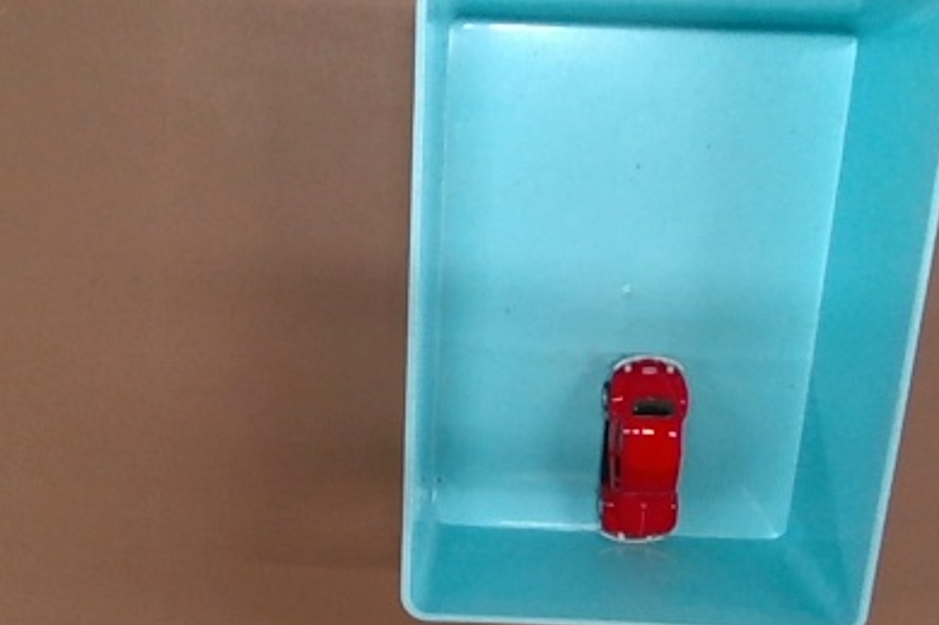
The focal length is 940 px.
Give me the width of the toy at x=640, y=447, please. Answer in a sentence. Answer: In reality, the toy at x=640, y=447 is 4.2 centimetres wide.
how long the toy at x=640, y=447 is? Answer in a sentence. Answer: Taking its longest dimension, the toy at x=640, y=447 measures about 10.7 centimetres.
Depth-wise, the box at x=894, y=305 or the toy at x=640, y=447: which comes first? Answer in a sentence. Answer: In this photo, of the box at x=894, y=305 and the toy at x=640, y=447, the one closer to the camera is the box.
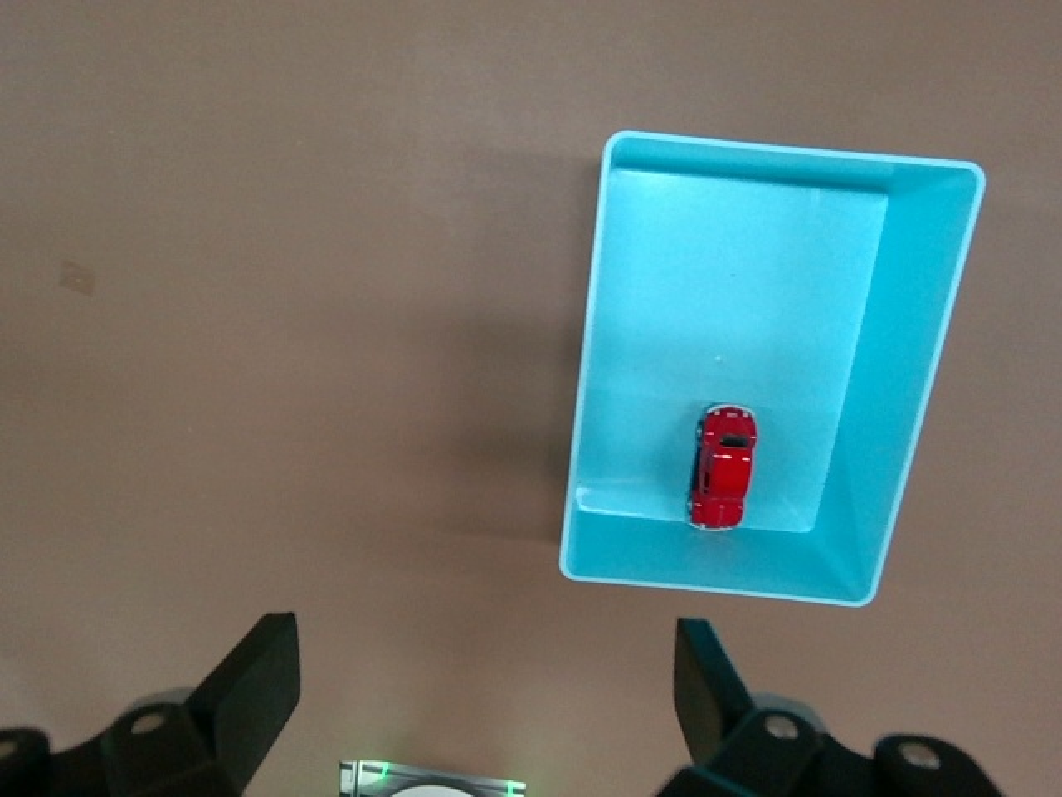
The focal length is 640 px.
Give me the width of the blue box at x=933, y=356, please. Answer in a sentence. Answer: In reality, the blue box at x=933, y=356 is 25.5 centimetres wide.
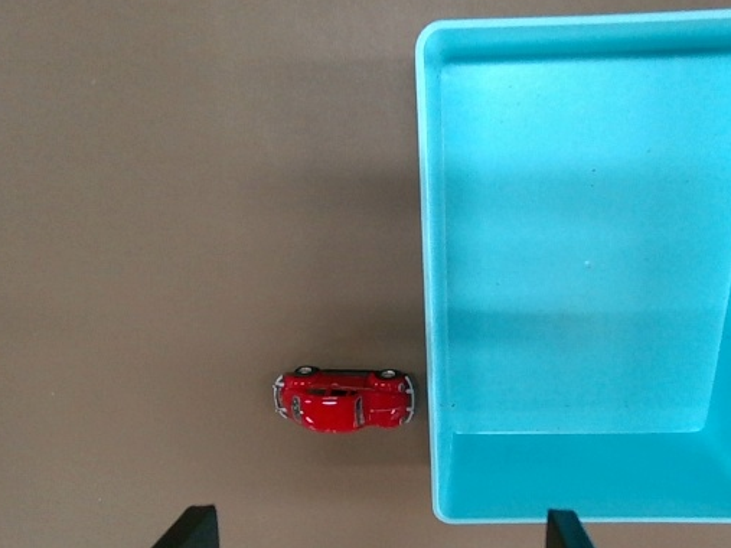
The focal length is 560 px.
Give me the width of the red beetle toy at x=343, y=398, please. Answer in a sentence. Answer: In reality, the red beetle toy at x=343, y=398 is 5.2 centimetres wide.
